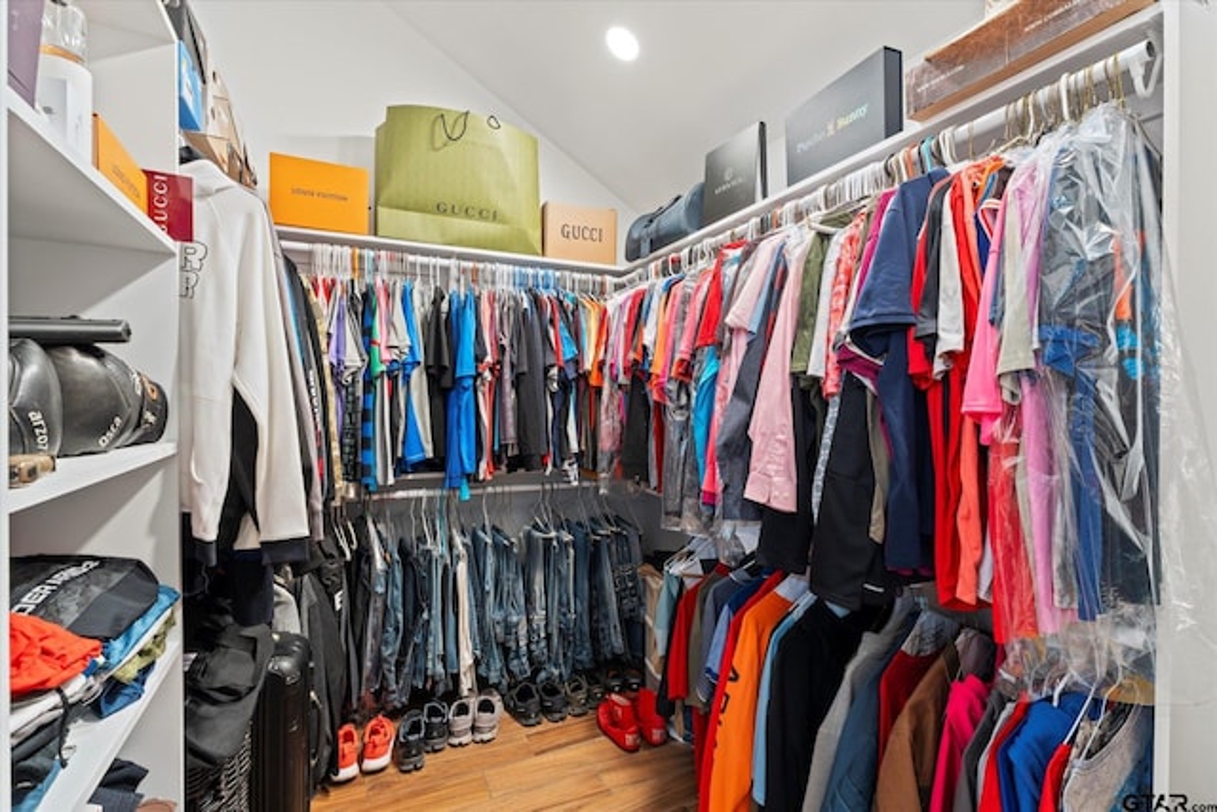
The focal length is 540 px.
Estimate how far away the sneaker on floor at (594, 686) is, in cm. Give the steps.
Edge pixels: (594, 669), (596, 707)
Actual size across the line of sight ~ 16.4 cm
Size in pixels = sqrt((596 - 594)**2 + (707 - 669)**2) = 38 px
Distance = focal length * actual size / size in pixels = 540 * 16.4 / 38 = 233.1 cm
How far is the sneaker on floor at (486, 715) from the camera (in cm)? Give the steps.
Edge pixels: (489, 693), (483, 743)
Actual size across the line of sight ~ 19.4 cm
Size in pixels = sqrt((489 - 483)**2 + (743 - 693)**2) = 50 px
Distance = focal length * actual size / size in pixels = 540 * 19.4 / 50 = 209.5 cm
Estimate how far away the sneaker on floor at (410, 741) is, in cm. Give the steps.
Edge pixels: (410, 711), (410, 772)
Actual size across the line of sight ~ 22.2 cm
Size in pixels = 772 - 711 = 61 px
Distance = focal length * actual size / size in pixels = 540 * 22.2 / 61 = 196.5 cm
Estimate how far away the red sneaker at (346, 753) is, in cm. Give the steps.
Edge pixels: (352, 723), (344, 783)
Actual size across the line of sight ~ 20.6 cm
Size in pixels = sqrt((352 - 344)**2 + (783 - 723)**2) = 61 px
Distance = focal length * actual size / size in pixels = 540 * 20.6 / 61 = 182.4 cm
